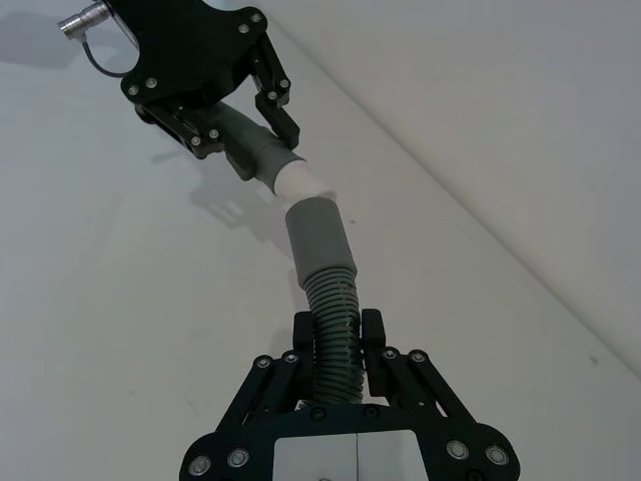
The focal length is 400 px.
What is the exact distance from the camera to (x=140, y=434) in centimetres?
23.4

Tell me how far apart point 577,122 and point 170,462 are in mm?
440

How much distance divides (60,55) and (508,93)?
1.596 ft

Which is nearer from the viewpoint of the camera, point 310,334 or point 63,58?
point 310,334

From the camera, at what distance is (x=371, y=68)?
21.69 inches

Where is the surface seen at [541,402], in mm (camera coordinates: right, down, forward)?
(176, 130, 314)

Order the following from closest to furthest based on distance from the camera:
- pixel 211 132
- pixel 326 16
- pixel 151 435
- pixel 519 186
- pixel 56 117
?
pixel 211 132 < pixel 151 435 < pixel 56 117 < pixel 519 186 < pixel 326 16

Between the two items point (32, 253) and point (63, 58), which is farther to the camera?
point (63, 58)

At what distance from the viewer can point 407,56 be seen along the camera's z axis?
50.1cm

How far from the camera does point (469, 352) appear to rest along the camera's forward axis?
0.327m

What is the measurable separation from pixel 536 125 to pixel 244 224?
0.317 m

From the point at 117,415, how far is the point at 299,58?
19.73 inches

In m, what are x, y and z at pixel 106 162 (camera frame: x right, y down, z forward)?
(-0.196, -0.071, 0.354)

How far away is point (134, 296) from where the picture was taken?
0.288 m

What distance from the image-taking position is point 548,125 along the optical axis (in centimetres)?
40.0

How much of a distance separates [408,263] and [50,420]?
291mm

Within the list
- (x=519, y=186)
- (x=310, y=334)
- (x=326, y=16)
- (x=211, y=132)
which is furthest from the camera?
(x=326, y=16)

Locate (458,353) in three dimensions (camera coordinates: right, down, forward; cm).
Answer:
(11.2, 9.3, 32.4)

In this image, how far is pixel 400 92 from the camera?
0.531 meters

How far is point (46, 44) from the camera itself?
0.429 metres

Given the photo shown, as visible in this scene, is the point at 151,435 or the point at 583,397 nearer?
the point at 151,435

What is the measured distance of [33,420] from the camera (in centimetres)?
22.7

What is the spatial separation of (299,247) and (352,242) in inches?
7.95
